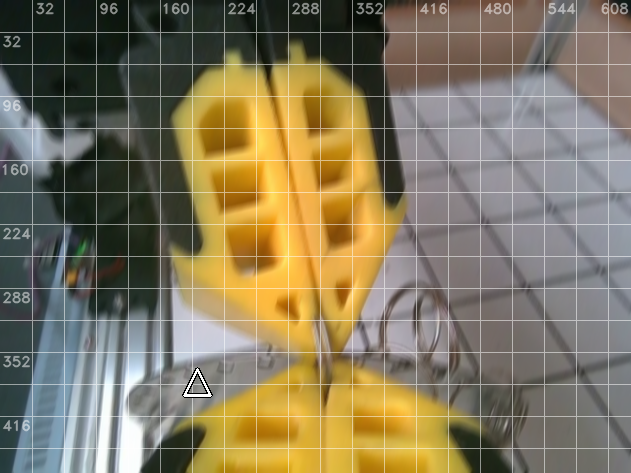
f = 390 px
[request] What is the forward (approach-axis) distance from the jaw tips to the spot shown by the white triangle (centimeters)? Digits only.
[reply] 2.5
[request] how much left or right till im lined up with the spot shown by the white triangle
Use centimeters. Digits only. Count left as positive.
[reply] +4.1
